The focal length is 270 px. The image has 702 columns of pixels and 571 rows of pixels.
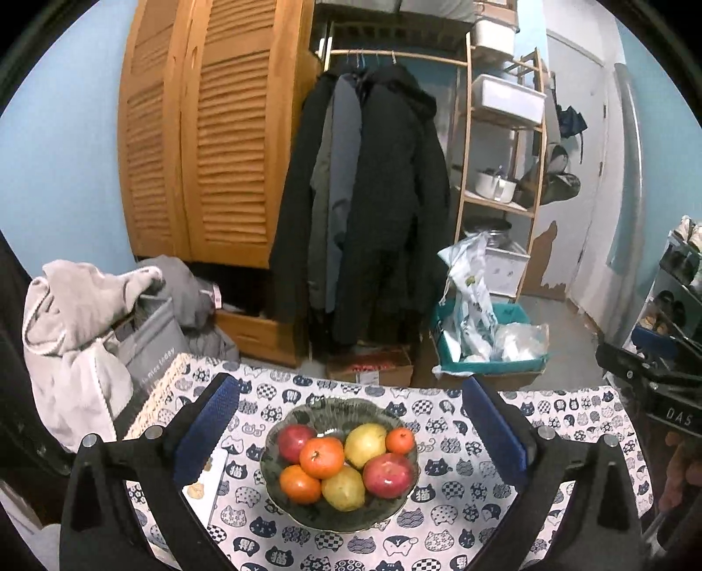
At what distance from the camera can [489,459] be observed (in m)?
0.380

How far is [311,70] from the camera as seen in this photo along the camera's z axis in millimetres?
587

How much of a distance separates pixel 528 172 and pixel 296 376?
1.050 metres

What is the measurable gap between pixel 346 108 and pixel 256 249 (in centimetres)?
48.4

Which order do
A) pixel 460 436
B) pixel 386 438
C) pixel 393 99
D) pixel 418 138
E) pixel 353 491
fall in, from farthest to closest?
pixel 418 138
pixel 393 99
pixel 460 436
pixel 386 438
pixel 353 491

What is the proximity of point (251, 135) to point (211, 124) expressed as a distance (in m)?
0.152

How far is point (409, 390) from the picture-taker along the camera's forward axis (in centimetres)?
51.1

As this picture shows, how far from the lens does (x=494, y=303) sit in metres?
0.839

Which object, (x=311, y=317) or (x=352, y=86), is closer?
(x=352, y=86)

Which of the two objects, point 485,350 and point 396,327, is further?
point 396,327

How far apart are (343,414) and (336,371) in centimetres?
44.3

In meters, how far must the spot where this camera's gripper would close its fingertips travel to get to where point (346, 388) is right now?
0.411

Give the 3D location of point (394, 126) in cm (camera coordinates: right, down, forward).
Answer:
(10.7, -40.3, 54.3)

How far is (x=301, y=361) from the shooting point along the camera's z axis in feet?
3.410

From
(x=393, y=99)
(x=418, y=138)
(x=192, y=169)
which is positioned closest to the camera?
(x=393, y=99)

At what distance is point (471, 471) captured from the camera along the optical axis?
1.165 ft

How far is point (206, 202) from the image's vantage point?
0.728 m

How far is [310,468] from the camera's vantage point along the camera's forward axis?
30.7 cm

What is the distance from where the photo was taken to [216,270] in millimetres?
1002

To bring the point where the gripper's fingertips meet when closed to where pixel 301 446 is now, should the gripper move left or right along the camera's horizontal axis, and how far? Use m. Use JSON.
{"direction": "left", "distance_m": 0.072}

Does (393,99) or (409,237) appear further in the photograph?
(409,237)

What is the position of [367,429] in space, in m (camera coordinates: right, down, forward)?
(0.029, 0.210, 0.391)

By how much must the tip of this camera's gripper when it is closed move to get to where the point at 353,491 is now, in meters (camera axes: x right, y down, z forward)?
(0.006, 0.235, 0.173)

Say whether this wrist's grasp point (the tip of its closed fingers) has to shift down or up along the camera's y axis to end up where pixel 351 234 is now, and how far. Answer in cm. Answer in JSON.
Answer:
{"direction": "up", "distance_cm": 17.9}

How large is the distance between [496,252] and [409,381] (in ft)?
1.726

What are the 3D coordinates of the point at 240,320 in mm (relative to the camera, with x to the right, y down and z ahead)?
(-405, 89, 945)

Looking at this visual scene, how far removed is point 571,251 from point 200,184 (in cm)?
222.8
